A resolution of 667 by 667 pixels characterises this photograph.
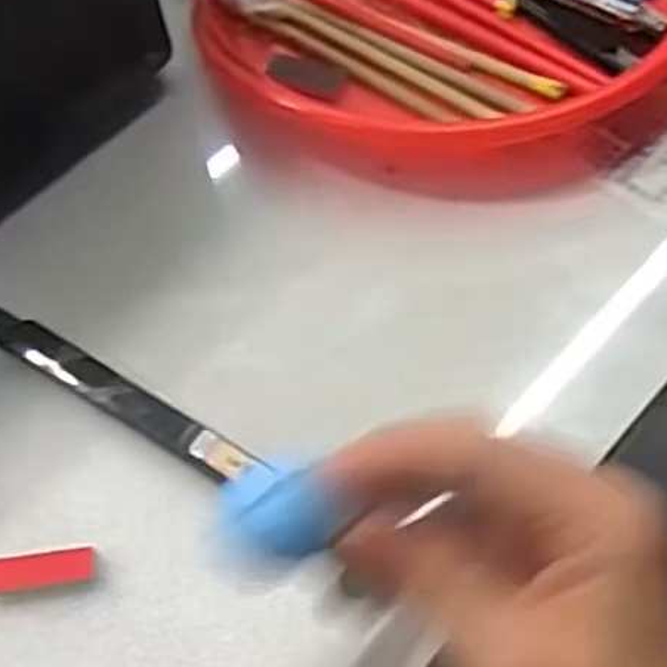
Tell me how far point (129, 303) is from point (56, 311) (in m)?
0.027

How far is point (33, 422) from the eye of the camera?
35.3 centimetres

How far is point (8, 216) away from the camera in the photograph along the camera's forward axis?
410 millimetres

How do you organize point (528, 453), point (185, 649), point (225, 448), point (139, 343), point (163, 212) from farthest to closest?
point (163, 212) > point (139, 343) > point (225, 448) > point (185, 649) > point (528, 453)

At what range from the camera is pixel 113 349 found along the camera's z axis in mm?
364

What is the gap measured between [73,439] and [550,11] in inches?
11.29

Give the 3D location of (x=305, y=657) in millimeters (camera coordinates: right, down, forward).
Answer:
(-9, 103, 294)

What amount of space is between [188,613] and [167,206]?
0.178m

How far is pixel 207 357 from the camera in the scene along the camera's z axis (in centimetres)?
36.8

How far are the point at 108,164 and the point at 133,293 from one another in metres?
0.073

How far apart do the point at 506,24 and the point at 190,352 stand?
0.216m

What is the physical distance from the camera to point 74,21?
1.280 feet

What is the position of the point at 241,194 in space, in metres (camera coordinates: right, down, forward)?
(-0.039, -0.059, 0.410)

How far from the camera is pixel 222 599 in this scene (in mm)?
309

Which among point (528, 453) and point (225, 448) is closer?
point (528, 453)

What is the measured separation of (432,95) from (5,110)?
0.178m

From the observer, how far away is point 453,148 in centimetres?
40.8

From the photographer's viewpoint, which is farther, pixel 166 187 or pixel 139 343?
pixel 166 187

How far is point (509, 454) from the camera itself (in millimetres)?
228

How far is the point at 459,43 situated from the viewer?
1.442ft

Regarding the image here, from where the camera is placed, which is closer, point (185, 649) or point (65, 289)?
point (185, 649)

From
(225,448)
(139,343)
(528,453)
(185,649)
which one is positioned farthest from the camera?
(139,343)

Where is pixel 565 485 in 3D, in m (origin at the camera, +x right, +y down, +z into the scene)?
(0.057, 0.038, 0.224)
